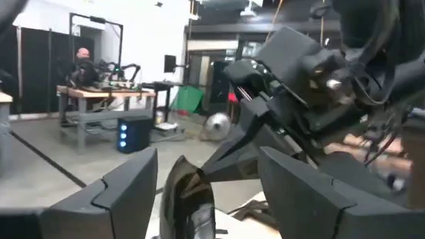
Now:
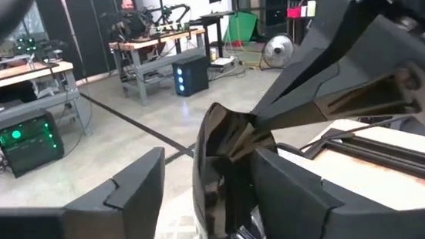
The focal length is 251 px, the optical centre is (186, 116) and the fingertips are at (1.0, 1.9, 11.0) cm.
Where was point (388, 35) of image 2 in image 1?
[269, 134]
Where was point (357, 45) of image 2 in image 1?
[256, 137]
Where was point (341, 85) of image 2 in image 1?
[250, 156]
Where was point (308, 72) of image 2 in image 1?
[234, 148]
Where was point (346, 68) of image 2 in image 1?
[252, 148]
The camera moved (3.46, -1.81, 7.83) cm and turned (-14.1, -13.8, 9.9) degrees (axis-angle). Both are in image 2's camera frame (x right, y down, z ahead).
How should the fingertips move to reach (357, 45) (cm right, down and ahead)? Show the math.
Same point in image 1: (256, 137)
Lens distortion: small, but there's too little parallax to triangulate reliably
Estimated depth ≈ 11.4 cm
Right of the camera ≈ 7.9 cm
Down from the camera ≈ -3.3 cm
Offset = (right, down, depth) - fingertips = (7.9, -3.3, 11.4) - (1.0, 1.9, 11.0) = (6.9, -5.2, 0.4) cm
Between the fingers? no
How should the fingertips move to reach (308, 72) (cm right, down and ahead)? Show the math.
Same point in image 1: (234, 148)
Lens distortion: small
With the camera's turn undone = (234, 148) rotated by (14.1, 13.8, -9.9) degrees = (301, 71)
Disparity in x = 301 - 308 = -7 px, too small to triangulate
Estimated depth ≈ 13.5 cm
Right of the camera = (x - centre x) × depth / focal length = (308 - 186) × 13.5 / 251 = 6.6 cm
Down from the camera = (y - centre y) × depth / focal length = (72 - 116) × 13.5 / 251 = -2.4 cm
Offset = (right, down, depth) - fingertips = (6.6, -2.4, 13.5) - (1.0, 1.9, 11.0) = (5.6, -4.3, 2.5) cm
Between the fingers? no
